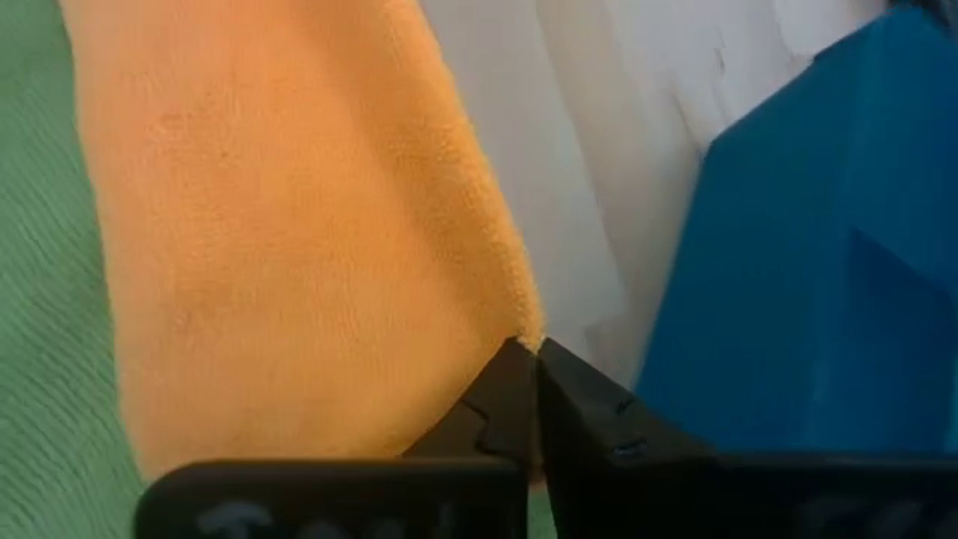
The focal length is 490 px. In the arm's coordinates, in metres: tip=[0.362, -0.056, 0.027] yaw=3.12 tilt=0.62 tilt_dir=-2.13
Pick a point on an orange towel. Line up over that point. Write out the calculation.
Orange towel: pixel (321, 279)
Where the gripper would land: (466, 353)
Error right in the picture ≈ -0.043 m
Error up in the picture ≈ 0.019 m
Picture right, in the arm's axes = (cos(yaw), sin(yaw)) = (cos(3.12), sin(3.12)) = (-1.000, 0.022)
Picture up, in the arm's axes = (-sin(yaw), cos(yaw)) = (-0.022, -1.000)
Move = error right × picture right + error up × picture up = -0.043 × (-1.000, 0.022) + 0.019 × (-0.022, -1.000) = (0.043, -0.020) m
New position = tip + move = (0.362, -0.056) + (0.043, -0.020) = (0.405, -0.076) m
Length of the move = √(0.043² + (-0.020)²) = 0.047 m
Lined up already (within 0.02 m)? 0.047 ≥ 0.02, so no
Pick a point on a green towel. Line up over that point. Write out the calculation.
Green towel: pixel (71, 485)
Where the gripper would land: (466, 353)
Error right in the picture ≈ -0.095 m
Error up in the picture ≈ -0.030 m
Picture right, in the arm's axes = (cos(yaw), sin(yaw)) = (cos(3.12), sin(3.12)) = (-1.000, 0.022)
Picture up, in the arm's axes = (-sin(yaw), cos(yaw)) = (-0.022, -1.000)
Move = error right × picture right + error up × picture up = -0.095 × (-1.000, 0.022) + (-0.030) × (-0.022, -1.000) = (0.096, 0.028) m
New position = tip + move = (0.362, -0.056) + (0.096, 0.028) = (0.458, -0.028) m
Length of the move = √(0.096² + 0.028²) = 0.100 m
Lined up already (within 0.02 m)? 0.100 ≥ 0.02, so no
